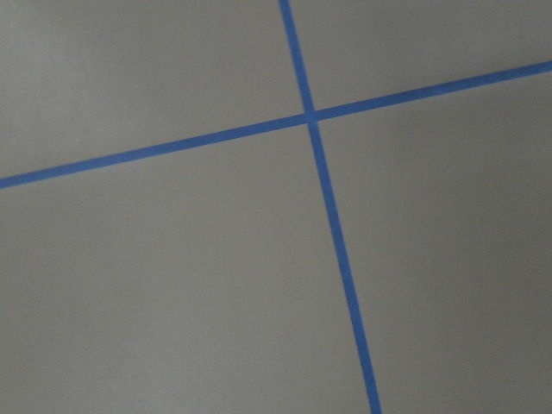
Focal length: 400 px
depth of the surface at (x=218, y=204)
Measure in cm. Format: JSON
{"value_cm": 37}
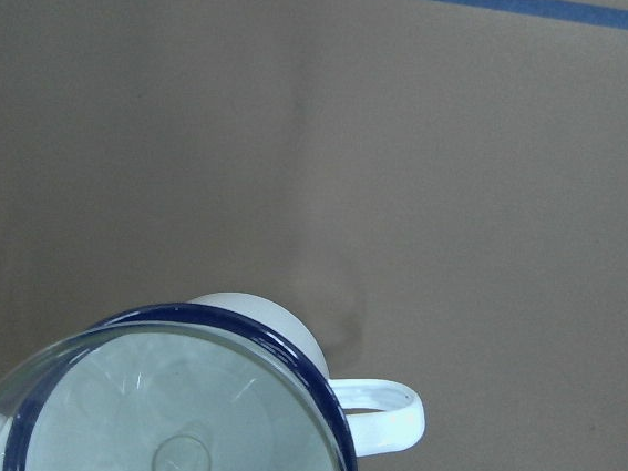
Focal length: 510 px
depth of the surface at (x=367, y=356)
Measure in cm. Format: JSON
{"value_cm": 26}
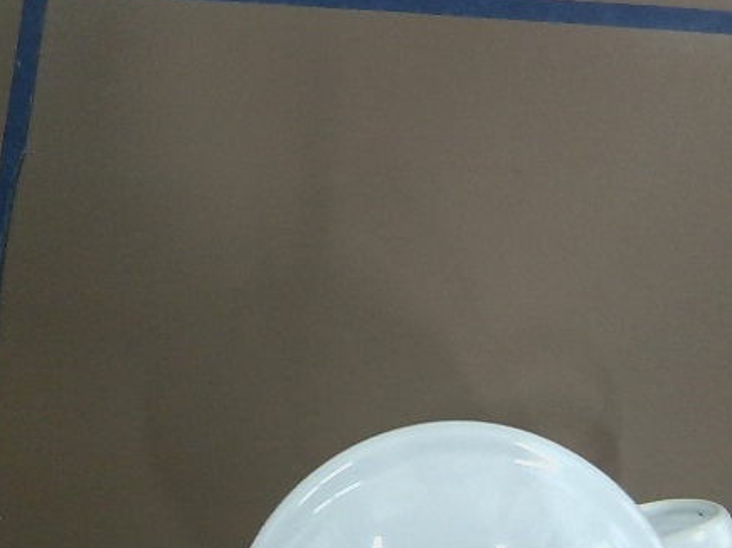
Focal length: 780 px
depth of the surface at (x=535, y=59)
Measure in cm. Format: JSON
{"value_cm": 31}
